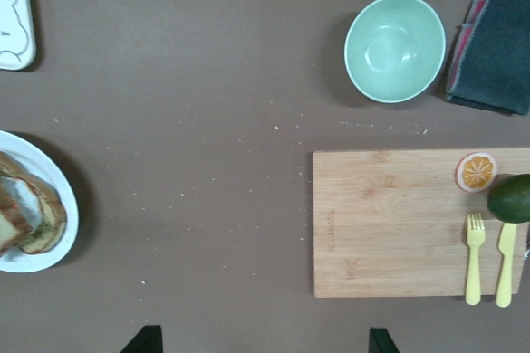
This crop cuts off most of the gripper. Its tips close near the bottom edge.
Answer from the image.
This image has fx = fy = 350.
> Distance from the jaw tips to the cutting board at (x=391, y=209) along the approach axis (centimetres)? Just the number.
35.8
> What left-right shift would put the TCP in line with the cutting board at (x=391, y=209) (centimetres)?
16.2 right
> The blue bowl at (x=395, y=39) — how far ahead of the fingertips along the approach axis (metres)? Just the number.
0.312
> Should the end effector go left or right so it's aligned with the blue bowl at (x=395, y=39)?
right
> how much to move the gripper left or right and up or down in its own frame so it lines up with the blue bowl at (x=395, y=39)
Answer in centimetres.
14.6 right; 24.3 up
